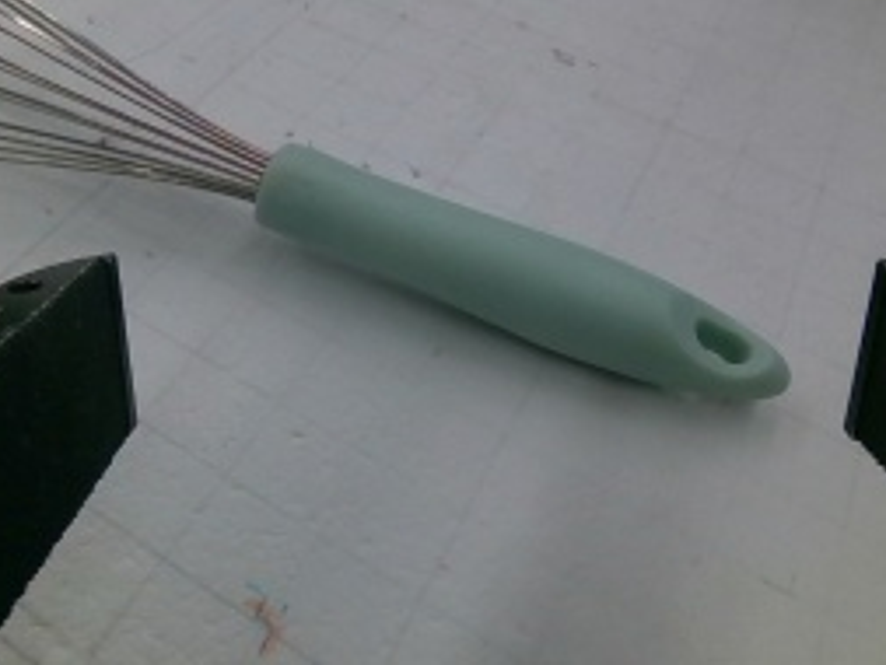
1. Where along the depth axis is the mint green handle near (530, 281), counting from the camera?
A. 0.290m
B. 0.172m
B
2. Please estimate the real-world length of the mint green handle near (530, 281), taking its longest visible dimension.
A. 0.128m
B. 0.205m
A
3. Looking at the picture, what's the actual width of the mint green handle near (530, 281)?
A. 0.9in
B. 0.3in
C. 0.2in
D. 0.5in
A
